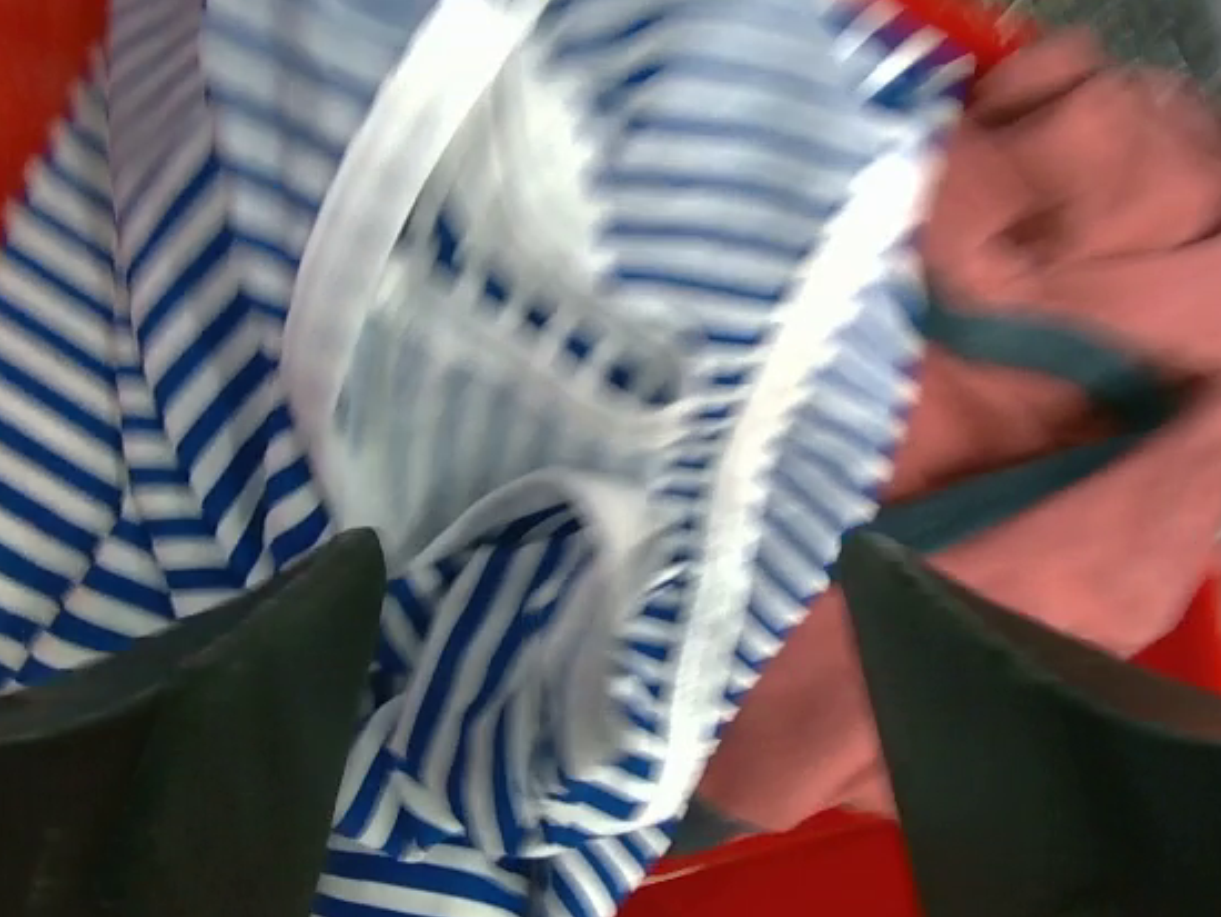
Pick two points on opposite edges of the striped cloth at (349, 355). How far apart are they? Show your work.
Actual size: about 19.2 cm
Opposite edges: (9, 209), (827, 561)
Apparent size = sqrt((827 - 9)^2 + (561 - 209)^2) = 891 px
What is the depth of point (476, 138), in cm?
13.9
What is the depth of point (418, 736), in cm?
16.2
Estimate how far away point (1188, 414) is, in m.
0.208
